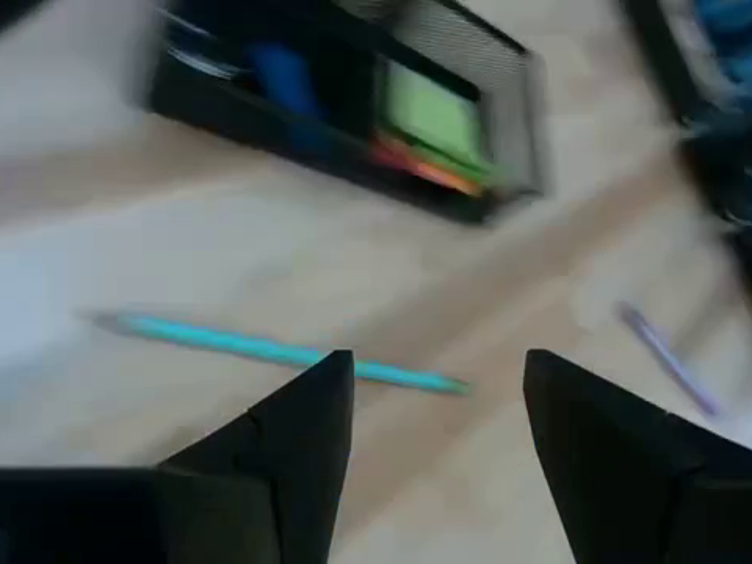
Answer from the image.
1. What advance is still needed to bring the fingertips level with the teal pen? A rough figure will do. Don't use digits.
Nine centimetres.
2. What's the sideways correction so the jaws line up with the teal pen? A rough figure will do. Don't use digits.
Eleven centimetres left.
